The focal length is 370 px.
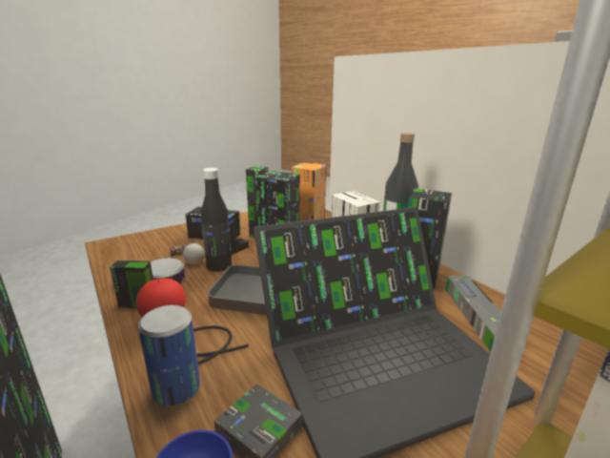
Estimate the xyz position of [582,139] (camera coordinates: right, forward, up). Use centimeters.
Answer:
(15.2, 20.0, 4.9)

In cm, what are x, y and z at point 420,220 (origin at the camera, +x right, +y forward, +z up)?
(23.3, 73.7, 1.6)

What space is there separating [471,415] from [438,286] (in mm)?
345

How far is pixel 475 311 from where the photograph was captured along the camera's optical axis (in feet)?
2.127

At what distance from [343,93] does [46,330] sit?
65.68 inches

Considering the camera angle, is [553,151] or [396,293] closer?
[553,151]

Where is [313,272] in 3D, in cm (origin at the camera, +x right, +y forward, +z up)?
(1.4, 62.5, -7.4)

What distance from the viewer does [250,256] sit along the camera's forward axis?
0.916 meters

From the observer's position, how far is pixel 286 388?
525mm

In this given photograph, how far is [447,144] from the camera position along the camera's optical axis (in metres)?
0.940

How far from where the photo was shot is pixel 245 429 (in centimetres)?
43.5

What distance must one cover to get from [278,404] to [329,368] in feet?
0.343

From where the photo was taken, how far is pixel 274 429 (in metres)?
0.435

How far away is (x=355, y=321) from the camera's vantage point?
63.8 centimetres

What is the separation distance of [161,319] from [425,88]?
852mm

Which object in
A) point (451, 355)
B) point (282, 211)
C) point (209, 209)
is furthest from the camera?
point (282, 211)

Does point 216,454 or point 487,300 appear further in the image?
point 487,300

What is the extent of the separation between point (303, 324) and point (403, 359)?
166 millimetres

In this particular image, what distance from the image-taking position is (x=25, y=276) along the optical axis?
83.98 inches

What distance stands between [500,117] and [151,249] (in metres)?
0.896

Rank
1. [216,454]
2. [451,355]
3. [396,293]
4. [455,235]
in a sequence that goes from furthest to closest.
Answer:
[455,235] > [396,293] > [451,355] > [216,454]

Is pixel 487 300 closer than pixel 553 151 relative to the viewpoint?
No

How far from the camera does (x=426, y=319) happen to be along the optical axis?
0.660 m
